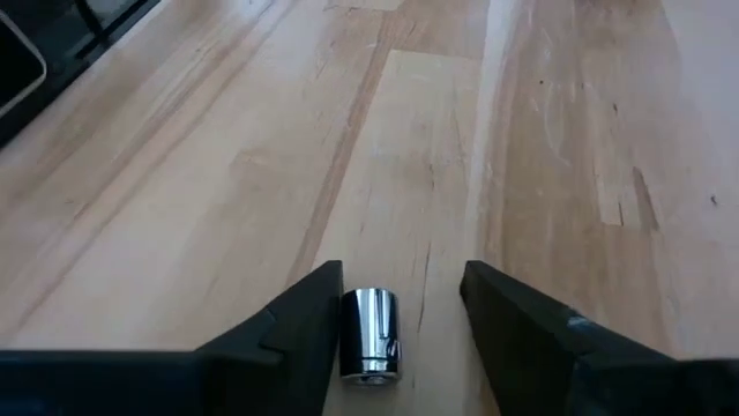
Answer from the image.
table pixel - (x=208, y=184)
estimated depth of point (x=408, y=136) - 10cm
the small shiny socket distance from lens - 7cm
